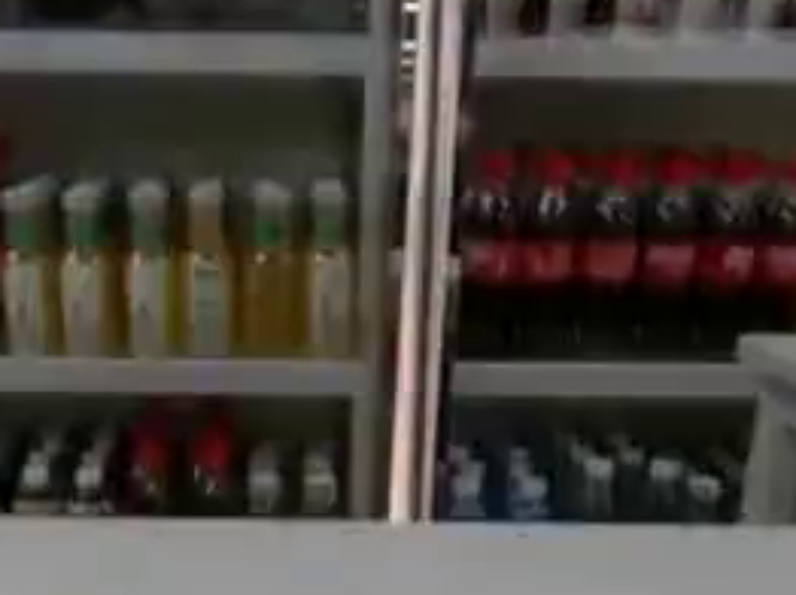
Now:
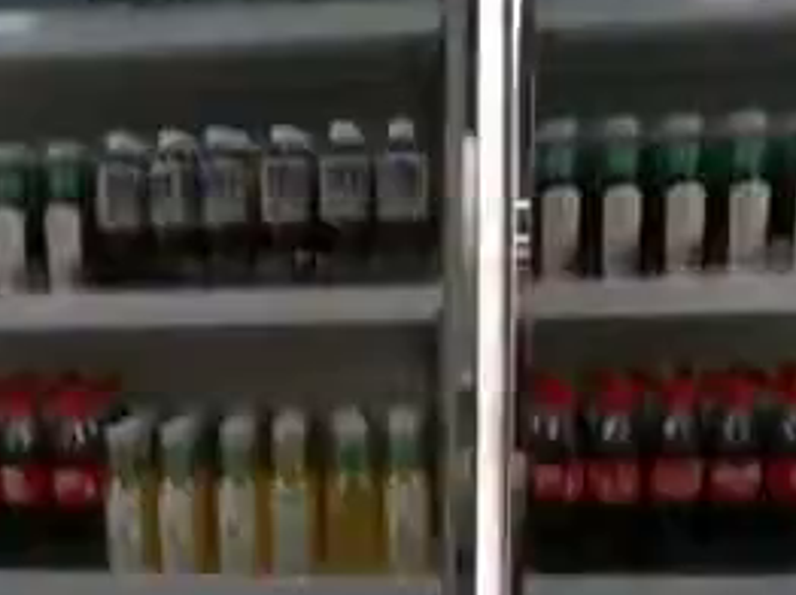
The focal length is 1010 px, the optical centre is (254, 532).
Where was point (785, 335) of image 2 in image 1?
[715, 118]
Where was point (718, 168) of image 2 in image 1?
out of view
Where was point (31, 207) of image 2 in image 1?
out of view
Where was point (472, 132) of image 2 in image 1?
out of view
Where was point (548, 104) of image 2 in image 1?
out of view
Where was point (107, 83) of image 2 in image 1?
out of view
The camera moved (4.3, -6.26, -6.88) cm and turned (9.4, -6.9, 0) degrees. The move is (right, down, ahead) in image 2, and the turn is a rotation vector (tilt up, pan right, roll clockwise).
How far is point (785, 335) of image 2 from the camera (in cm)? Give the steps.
Match in image 1: (715, 118)
Lens distortion: small
Corrected for the turn = (715, 118) rotated by (-9.4, 6.9, 0) degrees = (841, 281)
Disparity in x = 841 - 785 = 56 px
Pixels from centre = 841 - 254 = 587 px
Depth = (focal length * move right - pixels from centre * move ahead) / disparity = (1010 * 4.3 - 587 * (-6.88)) / 56 = (4343 - (-4038.56)) / 56 = 8381.56 / 56 = 149.7 cm
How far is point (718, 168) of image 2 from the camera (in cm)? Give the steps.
Match in image 1: out of view, so can't triangulate
Estimated depth ~ 120.2 cm
